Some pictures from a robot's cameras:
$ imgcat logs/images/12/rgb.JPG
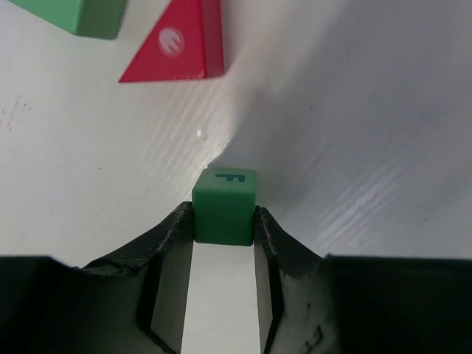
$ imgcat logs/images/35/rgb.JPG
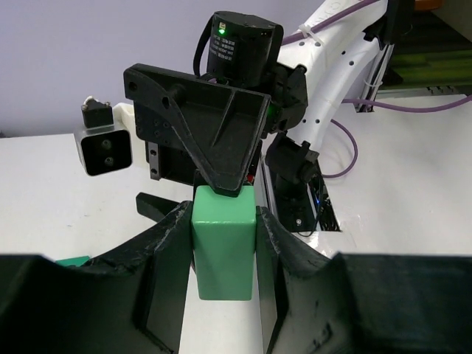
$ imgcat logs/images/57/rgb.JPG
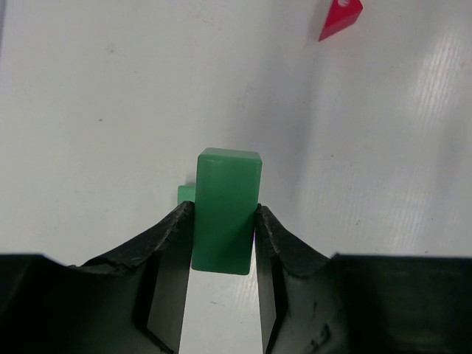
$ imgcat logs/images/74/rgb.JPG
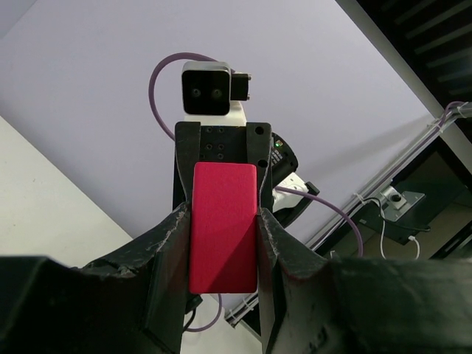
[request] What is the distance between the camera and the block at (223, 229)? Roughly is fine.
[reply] 128mm.
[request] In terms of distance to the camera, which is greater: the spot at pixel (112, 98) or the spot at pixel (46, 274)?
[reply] The spot at pixel (112, 98).
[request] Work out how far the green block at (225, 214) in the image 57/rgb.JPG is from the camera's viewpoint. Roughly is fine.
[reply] 138mm.
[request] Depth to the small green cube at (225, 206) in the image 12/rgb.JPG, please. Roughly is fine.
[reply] 135mm.
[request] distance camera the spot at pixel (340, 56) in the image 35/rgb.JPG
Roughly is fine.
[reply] 441mm.
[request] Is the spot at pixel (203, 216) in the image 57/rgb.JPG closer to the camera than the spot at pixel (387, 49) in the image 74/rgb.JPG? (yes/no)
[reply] Yes.
